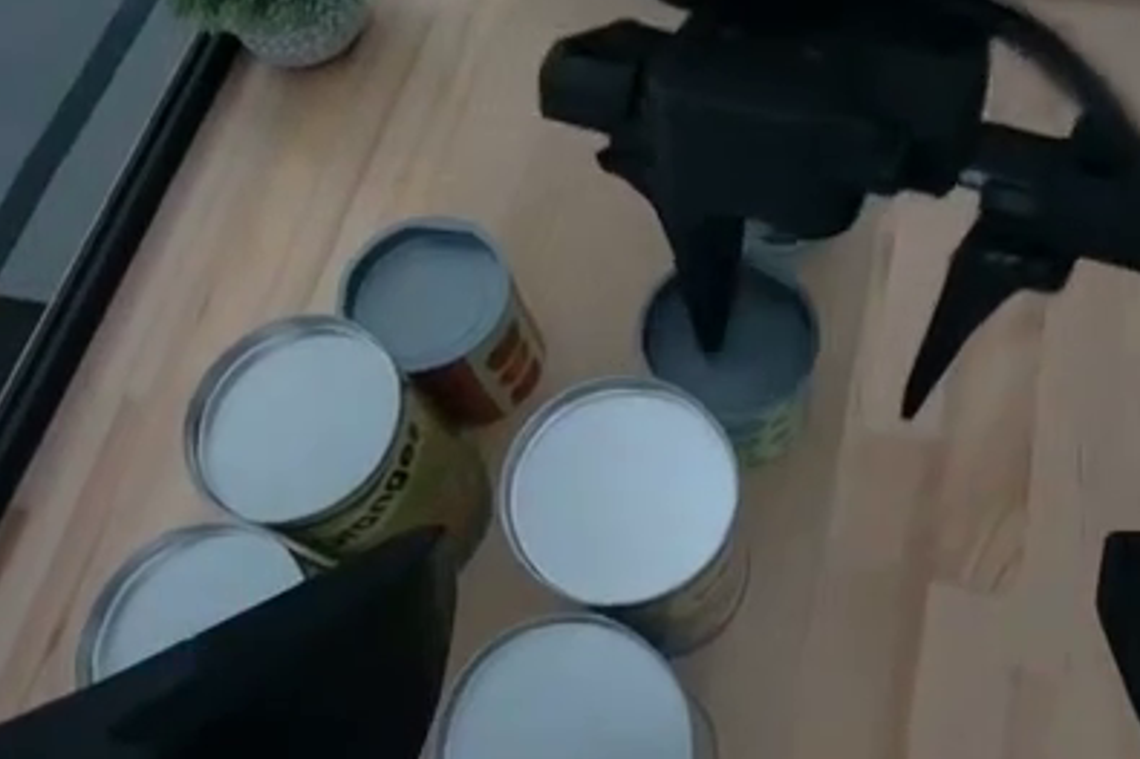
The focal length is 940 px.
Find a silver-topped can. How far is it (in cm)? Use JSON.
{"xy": [330, 457], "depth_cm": 27.8}
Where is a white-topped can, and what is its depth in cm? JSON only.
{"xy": [206, 569], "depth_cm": 26.6}
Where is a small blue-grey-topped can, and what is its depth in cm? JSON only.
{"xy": [751, 379], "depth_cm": 32.8}
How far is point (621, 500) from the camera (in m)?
0.27
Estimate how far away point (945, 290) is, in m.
0.27
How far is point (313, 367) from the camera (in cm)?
29.0
